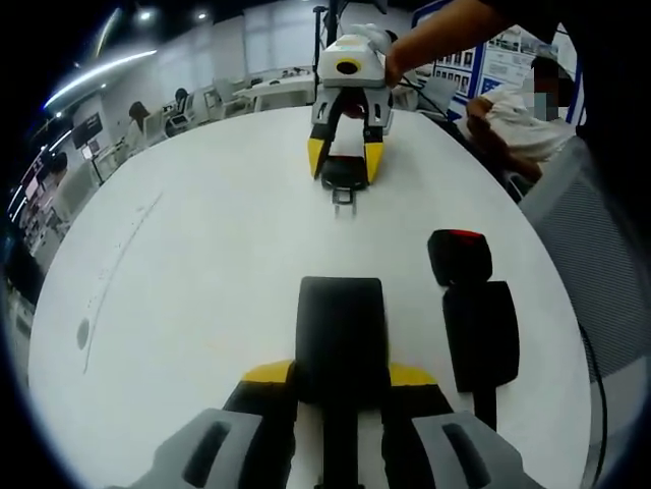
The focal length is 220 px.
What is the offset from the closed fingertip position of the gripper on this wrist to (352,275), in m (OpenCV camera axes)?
(0.010, -0.048, 0.049)

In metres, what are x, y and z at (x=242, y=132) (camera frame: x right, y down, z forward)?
(-0.208, -0.290, 0.391)

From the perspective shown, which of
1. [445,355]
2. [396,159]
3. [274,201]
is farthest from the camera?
[396,159]

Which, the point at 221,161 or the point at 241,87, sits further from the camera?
the point at 241,87

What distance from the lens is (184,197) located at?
0.795ft

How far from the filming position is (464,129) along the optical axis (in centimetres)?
66.3

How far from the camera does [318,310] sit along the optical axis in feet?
0.356

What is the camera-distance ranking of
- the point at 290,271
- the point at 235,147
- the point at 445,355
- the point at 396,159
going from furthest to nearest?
the point at 235,147 → the point at 396,159 → the point at 290,271 → the point at 445,355

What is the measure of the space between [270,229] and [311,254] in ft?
0.170

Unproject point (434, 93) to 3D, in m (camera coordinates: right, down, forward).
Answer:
(0.783, -1.319, 1.167)

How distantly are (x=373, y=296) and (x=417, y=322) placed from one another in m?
0.053

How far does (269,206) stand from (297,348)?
0.536ft

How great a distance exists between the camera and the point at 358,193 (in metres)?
0.230

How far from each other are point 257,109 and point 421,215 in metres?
2.176

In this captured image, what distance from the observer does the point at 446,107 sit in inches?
48.07

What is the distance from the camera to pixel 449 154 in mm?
325

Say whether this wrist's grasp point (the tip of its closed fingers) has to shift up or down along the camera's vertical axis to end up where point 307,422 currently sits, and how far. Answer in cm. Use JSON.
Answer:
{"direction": "down", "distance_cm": 3.8}

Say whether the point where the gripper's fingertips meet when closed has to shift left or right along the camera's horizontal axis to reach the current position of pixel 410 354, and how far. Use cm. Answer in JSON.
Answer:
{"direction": "right", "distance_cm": 4.6}

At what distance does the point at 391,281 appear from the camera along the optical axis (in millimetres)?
162

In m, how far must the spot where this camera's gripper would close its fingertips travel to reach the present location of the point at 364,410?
0.035

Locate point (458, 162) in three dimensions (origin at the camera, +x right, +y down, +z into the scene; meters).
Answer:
(0.218, -0.175, 0.307)

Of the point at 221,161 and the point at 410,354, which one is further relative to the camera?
the point at 221,161

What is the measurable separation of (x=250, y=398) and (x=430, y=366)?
0.366ft

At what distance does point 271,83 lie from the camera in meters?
1.479

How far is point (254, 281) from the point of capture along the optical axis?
16.2 centimetres

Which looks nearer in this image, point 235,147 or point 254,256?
point 254,256

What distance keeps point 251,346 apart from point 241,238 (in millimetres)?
103
